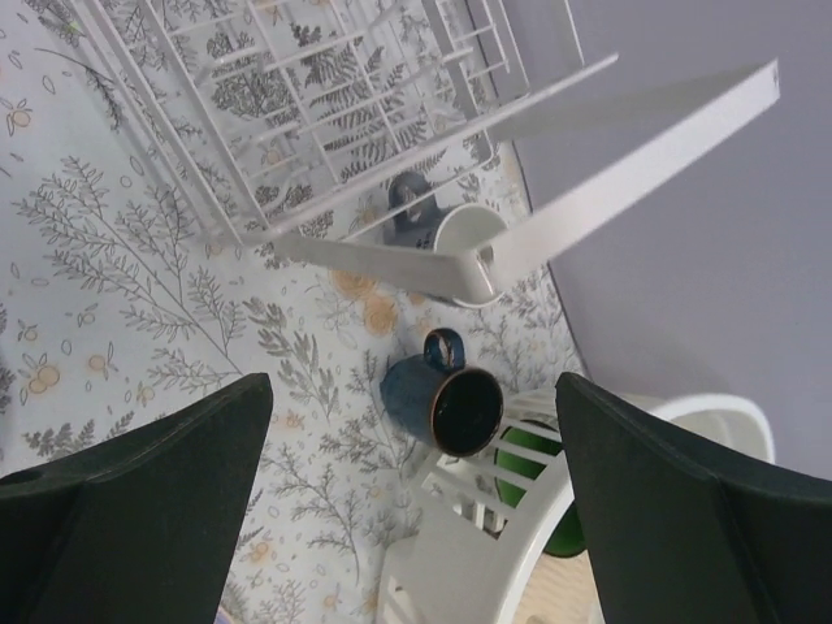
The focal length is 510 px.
How far does the hand need to go straight ahead to be even with the white slotted basket at pixel 232,120?
22 centimeters

Forward gap along the gripper's pointing direction between gripper tips and the dark blue mug at pixel 463,393?
12 centimeters

The gripper must shift which way to line up with the white slotted basket at pixel 232,120, left or right?
left

Find the left/right offset of the dark blue mug at pixel 463,393 relative to the tips of the gripper.
right: 4 centimeters

